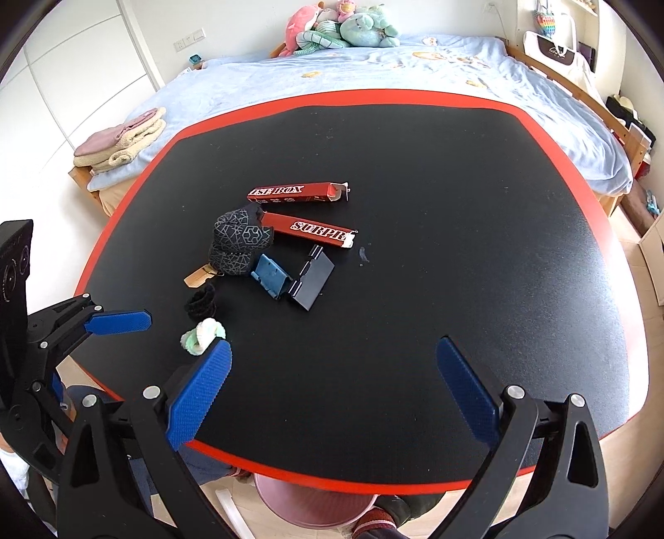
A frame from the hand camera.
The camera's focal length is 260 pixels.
Tell me: the black table at (x=457, y=207) or the point at (x=381, y=78), which is nearer the camera?
Answer:
black table at (x=457, y=207)
Tell me: the point at (x=334, y=136) or the dark patterned cloth at (x=239, y=245), which is nearer the camera?
Answer:
dark patterned cloth at (x=239, y=245)
Tell me: the point at (x=332, y=68) or the wooden clip at (x=199, y=277), which is nearer the camera?
Answer:
wooden clip at (x=199, y=277)
Tell me: the point at (x=267, y=82) or the point at (x=234, y=324), which is nearer the camera?
Answer:
point at (x=234, y=324)
Tell me: the point at (x=394, y=59) or the point at (x=162, y=81), which is nearer the camera?
Answer:
point at (x=394, y=59)
Find the real distance, not the image one, between the black table at (x=457, y=207) and the wooden clip at (x=199, y=277). Answer in metres.
Answer:
0.226
